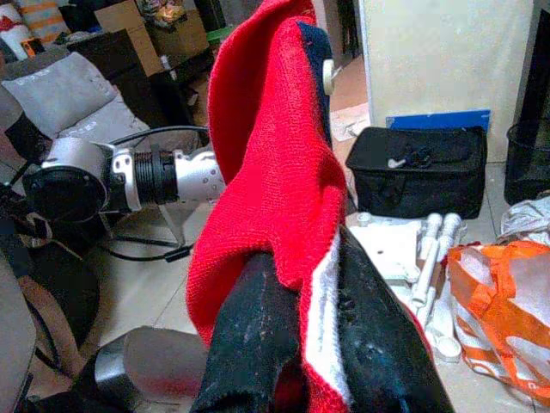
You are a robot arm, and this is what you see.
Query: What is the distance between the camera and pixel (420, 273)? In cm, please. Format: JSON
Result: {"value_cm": 93.3}
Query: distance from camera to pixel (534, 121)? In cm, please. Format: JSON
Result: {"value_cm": 112.6}
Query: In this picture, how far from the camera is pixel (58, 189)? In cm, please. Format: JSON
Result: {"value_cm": 29.7}
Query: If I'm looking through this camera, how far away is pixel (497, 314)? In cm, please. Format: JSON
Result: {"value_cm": 65.6}
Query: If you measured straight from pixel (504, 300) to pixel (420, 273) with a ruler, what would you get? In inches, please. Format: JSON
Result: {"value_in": 11.6}
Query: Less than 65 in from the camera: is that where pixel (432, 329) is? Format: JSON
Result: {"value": true}
